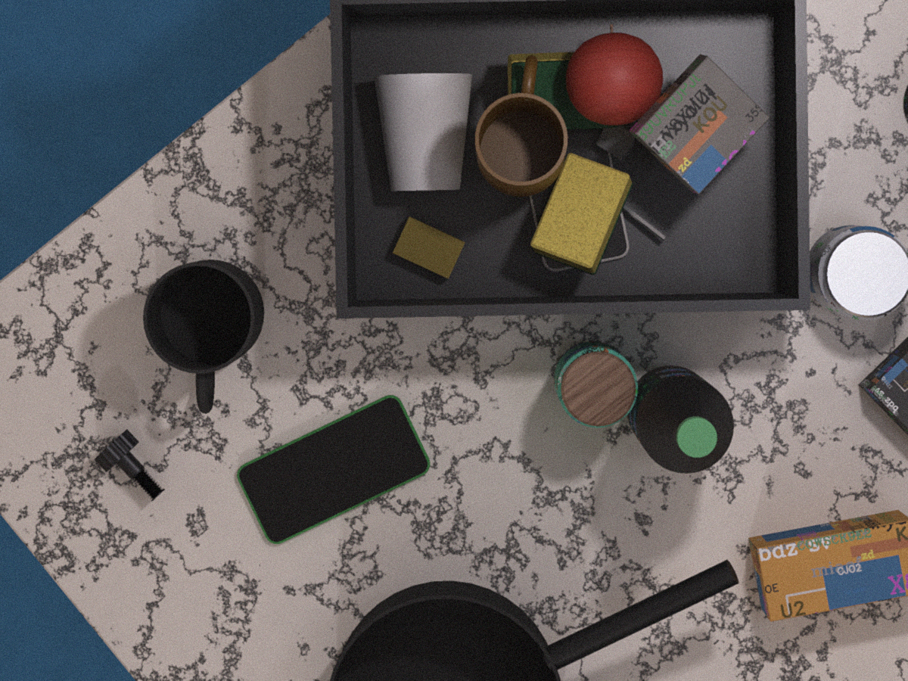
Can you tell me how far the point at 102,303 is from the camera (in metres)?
2.500

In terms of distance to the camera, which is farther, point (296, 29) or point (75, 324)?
point (296, 29)

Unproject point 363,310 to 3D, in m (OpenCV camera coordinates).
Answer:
(-0.073, -0.024, 2.329)

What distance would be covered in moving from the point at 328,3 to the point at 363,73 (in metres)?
0.704

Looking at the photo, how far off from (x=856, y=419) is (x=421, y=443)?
1.231 feet

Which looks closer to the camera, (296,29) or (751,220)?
(751,220)

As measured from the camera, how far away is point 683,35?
248.2 cm

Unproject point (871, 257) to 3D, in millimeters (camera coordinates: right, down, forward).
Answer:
(341, -68, 2372)

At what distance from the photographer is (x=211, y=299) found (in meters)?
2.495

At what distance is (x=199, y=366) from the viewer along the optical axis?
7.993 feet

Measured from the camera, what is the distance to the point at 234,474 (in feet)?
8.223

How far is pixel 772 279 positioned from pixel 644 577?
28.0cm

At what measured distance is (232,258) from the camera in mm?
2498

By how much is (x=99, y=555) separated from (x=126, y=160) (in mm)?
776

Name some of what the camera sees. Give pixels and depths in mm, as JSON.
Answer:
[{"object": "sponge", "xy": [581, 213], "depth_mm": 2390}, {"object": "jar", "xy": [859, 272], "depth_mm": 2372}]

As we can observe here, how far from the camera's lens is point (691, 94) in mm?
2330

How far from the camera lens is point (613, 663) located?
2.512 meters
